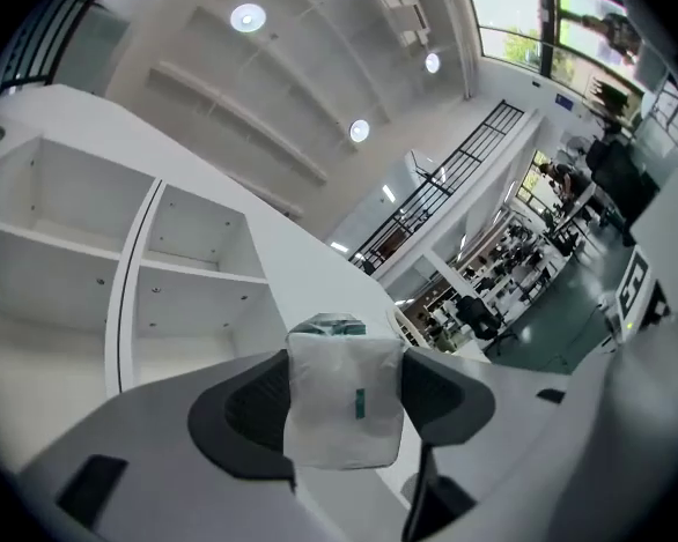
Prompt: Estimate the distance from the camera to the spot at pixel (269, 168). Give it in meters. Leave out the unit.
Response: 3.76

Prompt: Say which is nearer to the lens: the spot at pixel (267, 163) or the spot at pixel (382, 170).
Response: spot at pixel (267, 163)

Prompt: What's the distance from my viewpoint to the spot at pixel (448, 161) (meters)? Leave out the unit.
Response: 3.45

Prompt: The spot at pixel (447, 178) — depth (meters)? Leave out the unit.
Response: 3.52

Prompt: 0.03 m: is the spot at pixel (282, 372) farther than that from the camera?
Response: Yes.

